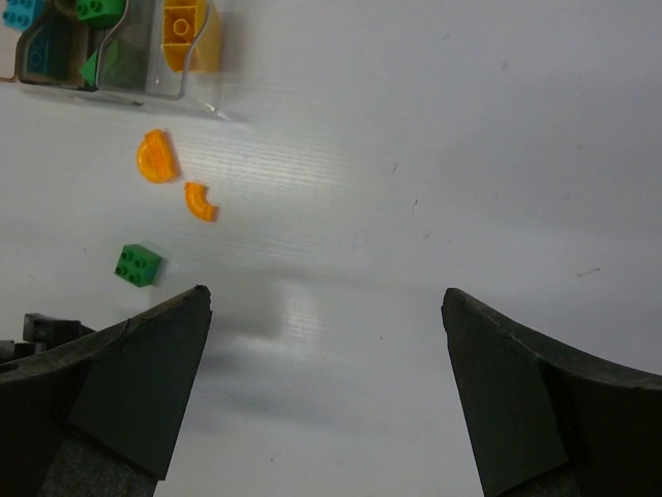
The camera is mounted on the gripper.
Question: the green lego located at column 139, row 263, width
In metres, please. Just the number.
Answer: 0.037

